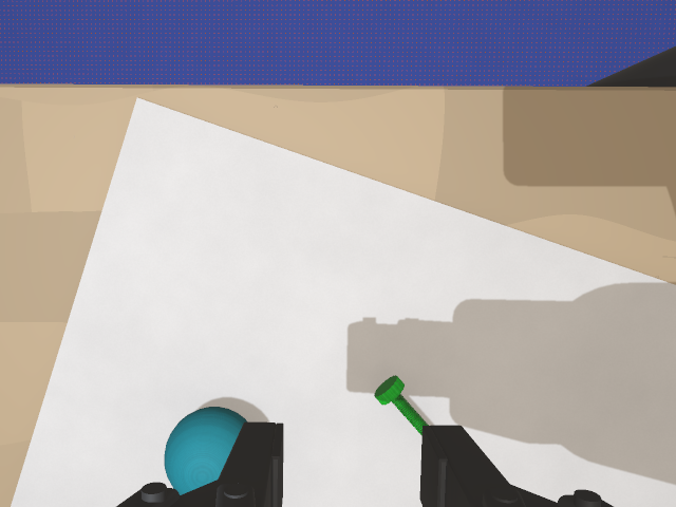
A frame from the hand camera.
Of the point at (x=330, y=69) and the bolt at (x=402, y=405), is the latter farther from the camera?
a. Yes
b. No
b
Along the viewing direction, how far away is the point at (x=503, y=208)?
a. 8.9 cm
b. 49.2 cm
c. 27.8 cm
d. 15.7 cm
c
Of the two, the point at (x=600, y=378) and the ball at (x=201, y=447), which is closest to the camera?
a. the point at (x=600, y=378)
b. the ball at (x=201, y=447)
b
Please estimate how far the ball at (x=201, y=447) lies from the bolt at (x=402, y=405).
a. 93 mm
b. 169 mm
a
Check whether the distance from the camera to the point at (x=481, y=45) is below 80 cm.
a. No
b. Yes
a
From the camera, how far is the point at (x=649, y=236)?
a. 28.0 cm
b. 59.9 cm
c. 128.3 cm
a
